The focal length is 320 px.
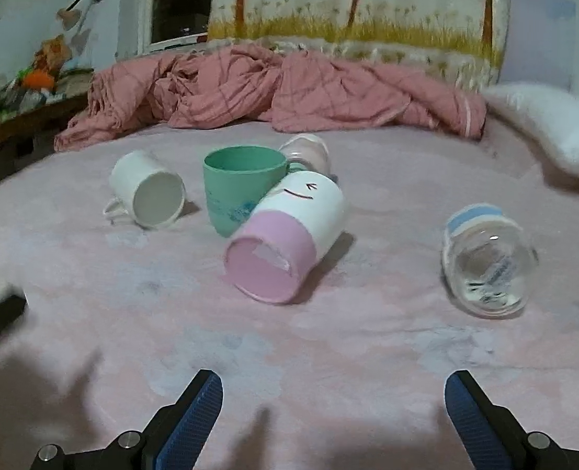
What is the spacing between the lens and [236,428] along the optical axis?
0.14 meters

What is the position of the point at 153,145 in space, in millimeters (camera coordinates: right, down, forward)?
(-374, -253, 804)

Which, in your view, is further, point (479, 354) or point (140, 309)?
point (140, 309)

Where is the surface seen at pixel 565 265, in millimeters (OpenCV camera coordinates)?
(337, 23, 288)

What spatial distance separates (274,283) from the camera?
23.6 centimetres

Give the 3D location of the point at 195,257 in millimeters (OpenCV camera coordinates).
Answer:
(-93, 20, 308)

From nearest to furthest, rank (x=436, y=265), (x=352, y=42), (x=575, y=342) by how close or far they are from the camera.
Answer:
1. (x=575, y=342)
2. (x=436, y=265)
3. (x=352, y=42)

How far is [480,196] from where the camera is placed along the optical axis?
0.48 metres

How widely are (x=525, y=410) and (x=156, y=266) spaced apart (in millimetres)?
325

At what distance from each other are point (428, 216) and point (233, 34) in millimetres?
1223

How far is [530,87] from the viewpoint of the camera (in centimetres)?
70.3

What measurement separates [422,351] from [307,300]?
97 millimetres

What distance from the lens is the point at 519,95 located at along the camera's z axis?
721 millimetres

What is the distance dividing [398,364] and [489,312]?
101 millimetres

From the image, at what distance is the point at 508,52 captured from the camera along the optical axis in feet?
3.06

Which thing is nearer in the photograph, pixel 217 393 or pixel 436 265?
pixel 217 393

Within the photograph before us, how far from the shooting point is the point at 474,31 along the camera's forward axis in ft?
2.90

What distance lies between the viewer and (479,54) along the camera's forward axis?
3.053ft

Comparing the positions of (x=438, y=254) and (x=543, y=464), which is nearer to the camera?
(x=543, y=464)

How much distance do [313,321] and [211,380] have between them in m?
0.13

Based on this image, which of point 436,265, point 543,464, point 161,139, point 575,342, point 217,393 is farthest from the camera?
point 161,139

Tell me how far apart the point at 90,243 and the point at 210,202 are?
16.4cm

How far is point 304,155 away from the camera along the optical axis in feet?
1.30
